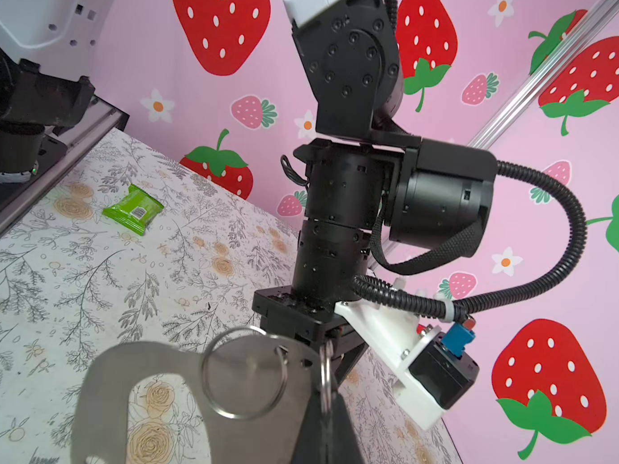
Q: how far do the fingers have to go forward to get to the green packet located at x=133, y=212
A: 13.2 in.
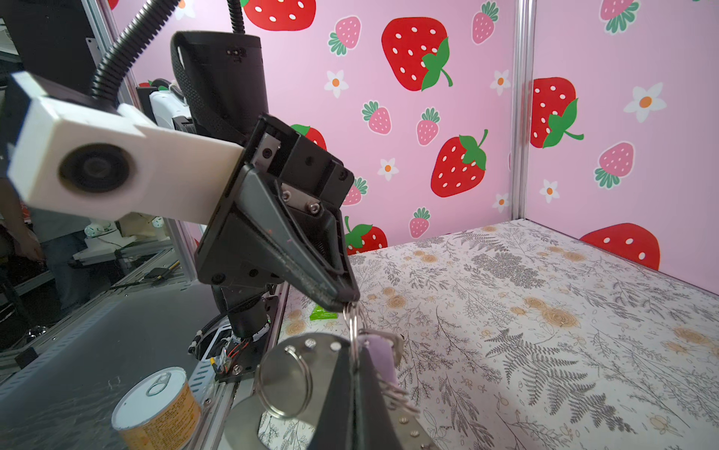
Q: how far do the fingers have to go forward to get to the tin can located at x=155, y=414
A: 4.1 in.
